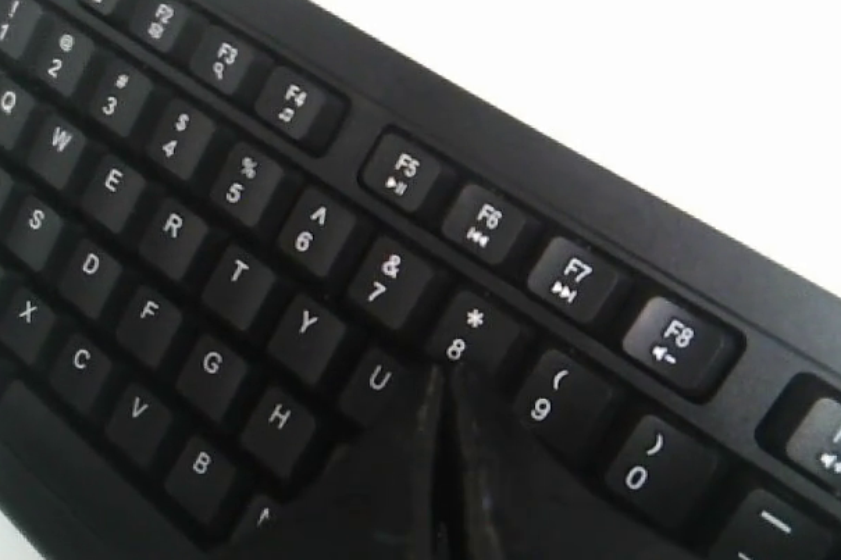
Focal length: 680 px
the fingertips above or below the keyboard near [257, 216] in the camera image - below
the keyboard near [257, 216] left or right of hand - left
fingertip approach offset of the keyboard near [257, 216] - 4cm
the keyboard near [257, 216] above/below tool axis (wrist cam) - up: 3cm
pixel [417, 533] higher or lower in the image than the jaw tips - lower
